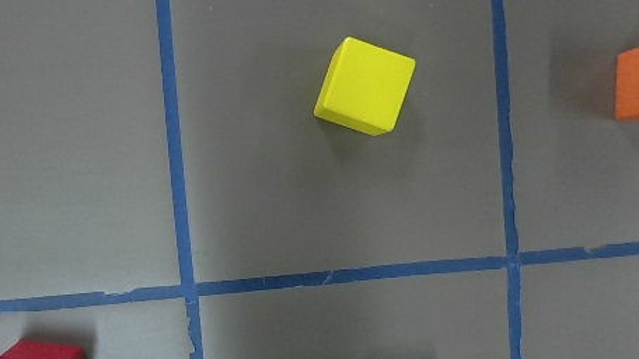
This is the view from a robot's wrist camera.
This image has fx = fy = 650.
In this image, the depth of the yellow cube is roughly 42.4 centimetres.
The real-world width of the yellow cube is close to 5.3 centimetres.
